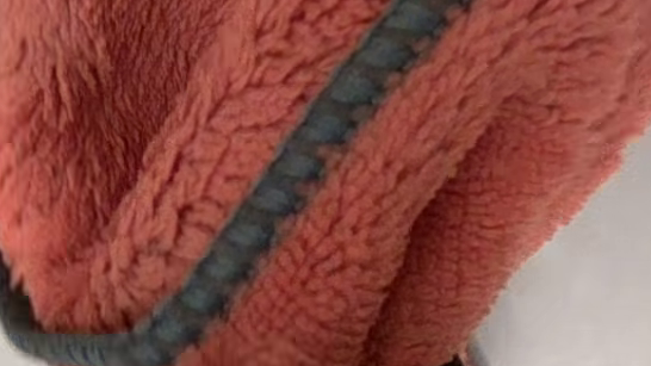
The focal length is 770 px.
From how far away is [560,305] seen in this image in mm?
202

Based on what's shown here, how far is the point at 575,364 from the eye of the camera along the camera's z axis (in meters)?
0.215

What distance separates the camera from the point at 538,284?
198mm

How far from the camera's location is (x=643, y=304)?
0.681 feet
